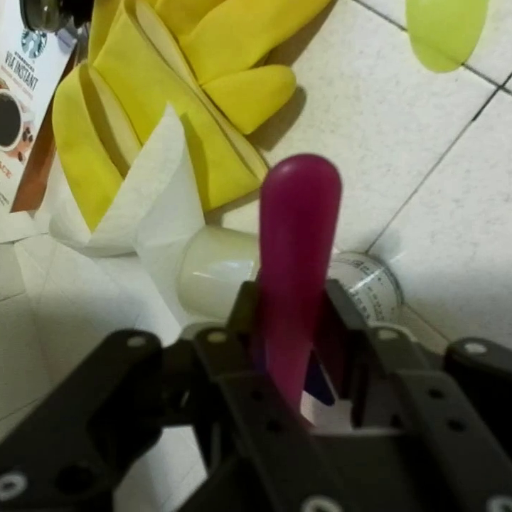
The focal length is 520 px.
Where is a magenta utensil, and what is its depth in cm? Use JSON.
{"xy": [303, 187], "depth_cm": 13.1}
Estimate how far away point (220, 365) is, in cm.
11.7
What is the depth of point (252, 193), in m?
0.32
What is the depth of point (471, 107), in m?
0.23
